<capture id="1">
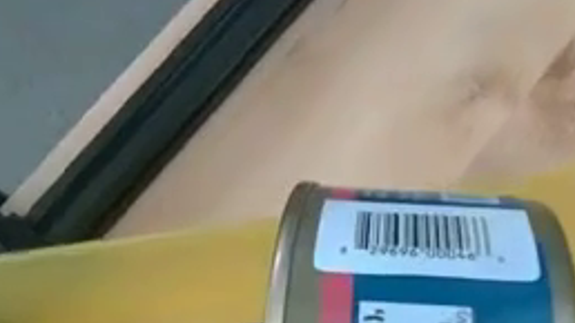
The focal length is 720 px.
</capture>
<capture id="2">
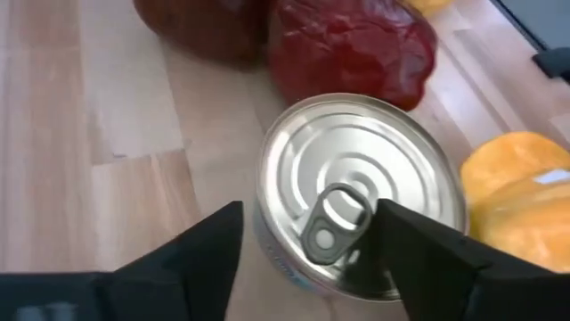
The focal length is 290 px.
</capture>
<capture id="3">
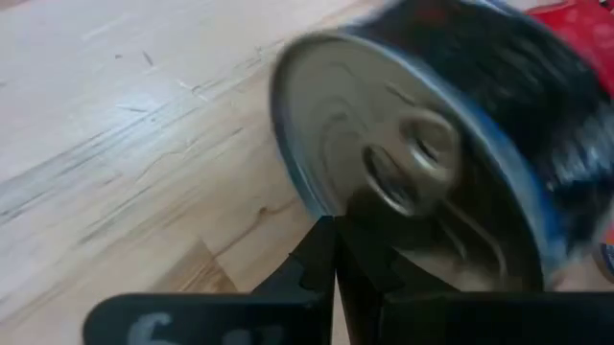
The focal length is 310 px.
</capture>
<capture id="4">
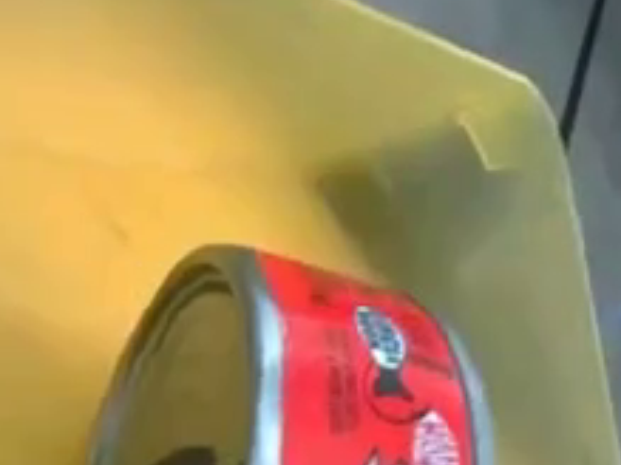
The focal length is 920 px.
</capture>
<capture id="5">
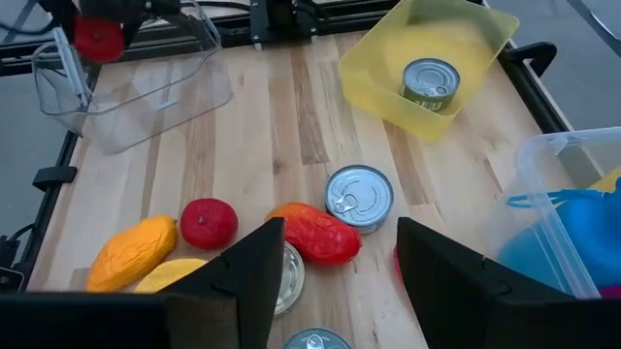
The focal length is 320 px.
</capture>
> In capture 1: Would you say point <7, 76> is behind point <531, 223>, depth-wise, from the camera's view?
Yes
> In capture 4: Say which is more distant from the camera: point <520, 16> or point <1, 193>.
point <520, 16>
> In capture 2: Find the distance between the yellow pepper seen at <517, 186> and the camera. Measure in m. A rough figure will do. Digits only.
0.12
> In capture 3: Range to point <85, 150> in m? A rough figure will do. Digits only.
0.10
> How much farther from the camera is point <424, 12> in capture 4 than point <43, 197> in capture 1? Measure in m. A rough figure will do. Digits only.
2.02
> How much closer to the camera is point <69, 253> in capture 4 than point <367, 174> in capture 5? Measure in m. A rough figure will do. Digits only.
0.23
